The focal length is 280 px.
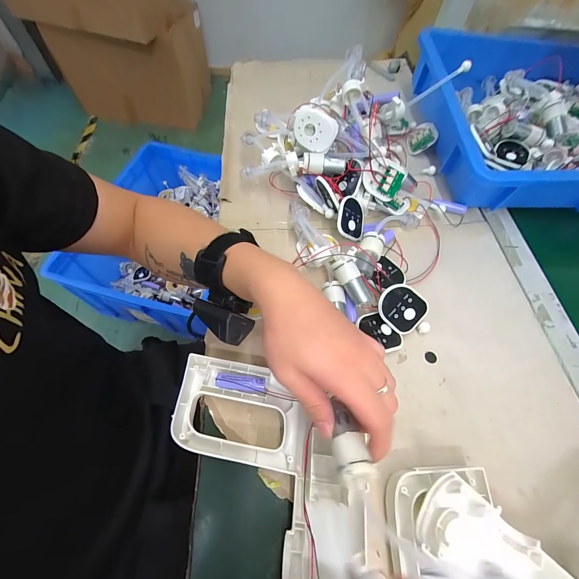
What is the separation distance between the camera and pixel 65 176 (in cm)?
24.1

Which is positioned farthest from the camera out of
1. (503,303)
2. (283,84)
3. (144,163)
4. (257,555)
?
(144,163)

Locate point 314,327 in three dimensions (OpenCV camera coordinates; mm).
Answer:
(17, 27, 195)

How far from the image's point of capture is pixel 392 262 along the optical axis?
37.2 cm

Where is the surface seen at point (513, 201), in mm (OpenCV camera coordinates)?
(340, -134, 421)

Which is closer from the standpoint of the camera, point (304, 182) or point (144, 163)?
point (304, 182)

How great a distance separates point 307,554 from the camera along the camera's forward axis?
0.764 feet

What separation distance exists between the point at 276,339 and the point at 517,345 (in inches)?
12.06

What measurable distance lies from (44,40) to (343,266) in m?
2.52

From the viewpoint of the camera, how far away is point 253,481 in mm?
260

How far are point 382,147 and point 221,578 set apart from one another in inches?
19.29

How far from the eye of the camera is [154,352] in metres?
0.41

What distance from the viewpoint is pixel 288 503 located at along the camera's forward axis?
25.2 centimetres

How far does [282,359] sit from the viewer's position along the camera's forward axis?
197 millimetres

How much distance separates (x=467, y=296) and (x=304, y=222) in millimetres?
234

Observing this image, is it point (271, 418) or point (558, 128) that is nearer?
point (271, 418)

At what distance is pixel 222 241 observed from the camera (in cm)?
25.9

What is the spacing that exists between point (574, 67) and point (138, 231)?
87.0 cm

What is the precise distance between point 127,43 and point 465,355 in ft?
7.58

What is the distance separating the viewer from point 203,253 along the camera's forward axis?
0.26 m

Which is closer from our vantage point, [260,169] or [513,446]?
[513,446]

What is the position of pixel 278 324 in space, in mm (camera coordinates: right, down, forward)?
(-8, 26, 201)

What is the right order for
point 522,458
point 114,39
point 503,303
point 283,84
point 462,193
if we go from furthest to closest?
point 114,39 → point 283,84 → point 462,193 → point 503,303 → point 522,458
